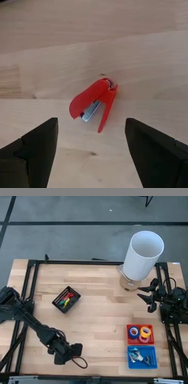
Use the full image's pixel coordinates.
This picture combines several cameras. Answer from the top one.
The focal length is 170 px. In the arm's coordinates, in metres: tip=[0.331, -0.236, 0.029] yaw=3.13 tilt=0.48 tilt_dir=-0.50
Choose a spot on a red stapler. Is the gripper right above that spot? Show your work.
Red stapler: pixel (93, 104)
Spot straight below the gripper: (104, 115)
Offset right in the image ≈ -0.007 m
Offset up in the image ≈ 0.009 m
Image right, in the arm's axes = (cos(yaw), sin(yaw)) = (cos(3.13), sin(3.13)) = (-1.000, 0.012)
Image up, in the arm's axes = (-sin(yaw), cos(yaw)) = (-0.012, -1.000)
Move = offset right × image right + offset up × image up = -0.007 × (-1.000, 0.012) + 0.009 × (-0.012, -1.000) = (0.007, -0.009) m
Goal = tip + move = (0.331, -0.236) + (0.007, -0.009) = (0.338, -0.245) m
Distance to move = √(0.007² + (-0.009)²) = 0.011 m
Lined up (within 0.02 m)? 0.011 < 0.02, so yes
